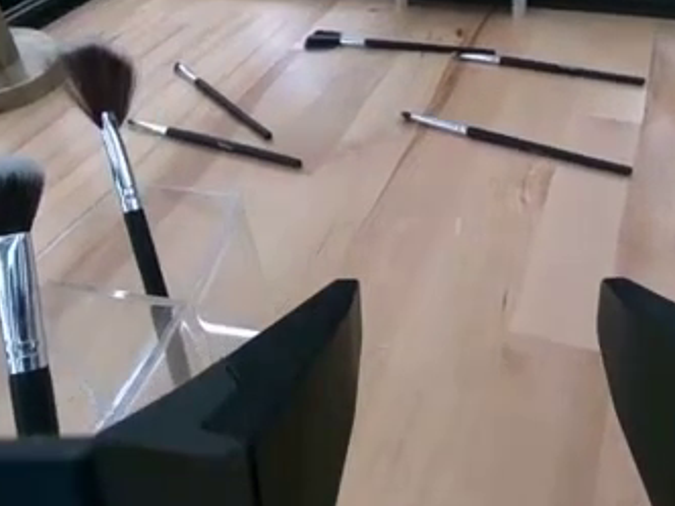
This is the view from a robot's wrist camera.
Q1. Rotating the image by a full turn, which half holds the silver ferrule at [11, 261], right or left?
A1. left

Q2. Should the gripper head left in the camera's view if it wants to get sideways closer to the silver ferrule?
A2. yes

